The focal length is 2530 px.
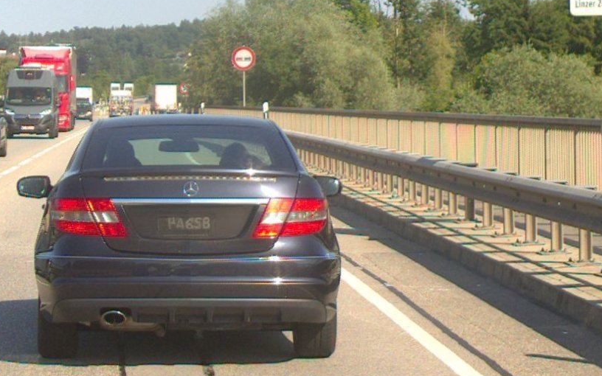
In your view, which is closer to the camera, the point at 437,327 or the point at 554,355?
the point at 554,355

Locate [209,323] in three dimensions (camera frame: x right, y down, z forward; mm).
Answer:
(-465, 688, 12931)

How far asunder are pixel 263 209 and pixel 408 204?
19.6m

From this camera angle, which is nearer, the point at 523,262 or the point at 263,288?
the point at 263,288

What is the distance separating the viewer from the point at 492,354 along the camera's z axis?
15.3 m

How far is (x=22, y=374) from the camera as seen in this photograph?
1401 cm

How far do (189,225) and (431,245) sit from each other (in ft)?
44.0

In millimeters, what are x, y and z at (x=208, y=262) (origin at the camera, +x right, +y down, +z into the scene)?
(-477, 377, 12976)

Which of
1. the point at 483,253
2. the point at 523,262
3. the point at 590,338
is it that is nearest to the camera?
the point at 590,338

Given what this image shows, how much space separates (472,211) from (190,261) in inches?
591

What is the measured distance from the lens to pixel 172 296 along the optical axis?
1296cm

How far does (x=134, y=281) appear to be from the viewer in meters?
12.9

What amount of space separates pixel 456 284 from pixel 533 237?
3.27 meters

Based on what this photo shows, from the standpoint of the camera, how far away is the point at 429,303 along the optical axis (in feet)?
62.2

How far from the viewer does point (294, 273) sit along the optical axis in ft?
42.8

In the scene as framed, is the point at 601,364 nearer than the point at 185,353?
No

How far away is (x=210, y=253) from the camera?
13.0 metres

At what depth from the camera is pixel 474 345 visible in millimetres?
15701

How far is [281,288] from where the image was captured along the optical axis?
42.6 ft

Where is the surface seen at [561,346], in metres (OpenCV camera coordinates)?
(1.61, 0.97, 15.77)

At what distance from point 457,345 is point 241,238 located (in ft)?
9.91

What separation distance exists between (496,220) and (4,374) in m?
13.1

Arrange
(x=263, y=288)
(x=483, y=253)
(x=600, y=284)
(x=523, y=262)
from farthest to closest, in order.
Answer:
(x=483, y=253) → (x=523, y=262) → (x=600, y=284) → (x=263, y=288)
